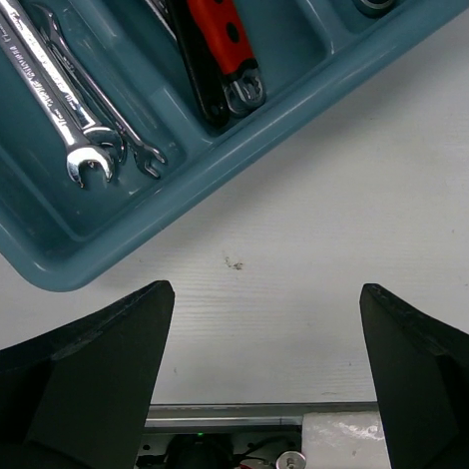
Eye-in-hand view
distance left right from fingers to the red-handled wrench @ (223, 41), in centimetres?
Estimate: 3.6 cm left.

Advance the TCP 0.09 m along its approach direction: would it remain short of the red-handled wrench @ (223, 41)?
yep

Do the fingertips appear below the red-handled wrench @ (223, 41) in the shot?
Yep.

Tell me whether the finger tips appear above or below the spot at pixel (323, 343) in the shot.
In the shot, the finger tips are above the spot at pixel (323, 343).

